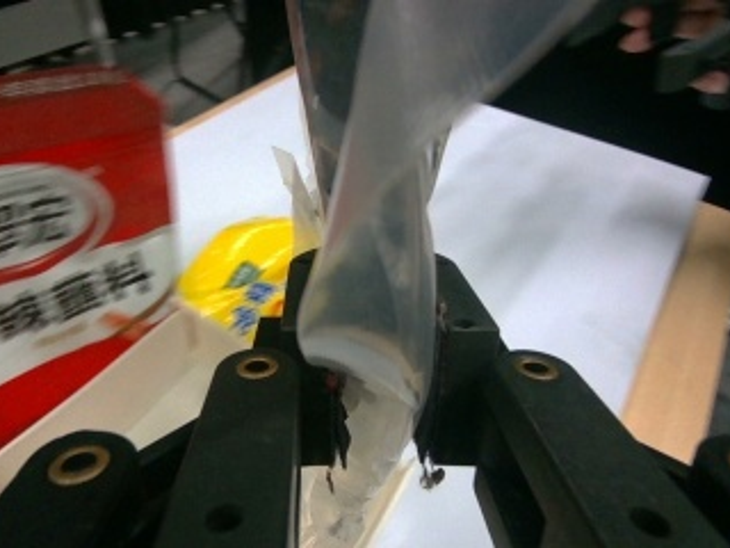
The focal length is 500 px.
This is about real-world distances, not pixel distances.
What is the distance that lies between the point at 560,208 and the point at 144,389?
1.348ft

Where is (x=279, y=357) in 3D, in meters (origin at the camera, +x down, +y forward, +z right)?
(0.013, 0.077, -0.014)

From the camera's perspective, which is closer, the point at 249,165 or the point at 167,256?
the point at 167,256

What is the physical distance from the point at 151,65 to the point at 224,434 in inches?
93.03

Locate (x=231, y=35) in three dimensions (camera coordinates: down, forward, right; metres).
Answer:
(-1.137, 2.306, -0.638)

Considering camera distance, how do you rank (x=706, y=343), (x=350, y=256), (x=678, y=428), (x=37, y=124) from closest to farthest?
(x=350, y=256) < (x=37, y=124) < (x=678, y=428) < (x=706, y=343)

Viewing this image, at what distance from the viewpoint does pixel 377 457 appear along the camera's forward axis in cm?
8.6

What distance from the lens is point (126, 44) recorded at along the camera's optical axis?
2161 mm

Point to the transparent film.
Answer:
(386, 229)

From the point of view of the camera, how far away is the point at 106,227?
0.250m

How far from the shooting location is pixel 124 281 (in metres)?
0.273

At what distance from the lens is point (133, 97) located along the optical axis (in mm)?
235

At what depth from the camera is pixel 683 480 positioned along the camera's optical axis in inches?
2.55

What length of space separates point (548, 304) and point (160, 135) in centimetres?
31.9

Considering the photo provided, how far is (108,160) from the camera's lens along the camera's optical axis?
230mm

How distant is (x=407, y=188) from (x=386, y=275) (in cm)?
1.3

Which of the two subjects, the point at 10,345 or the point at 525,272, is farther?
the point at 525,272

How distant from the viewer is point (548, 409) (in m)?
0.067
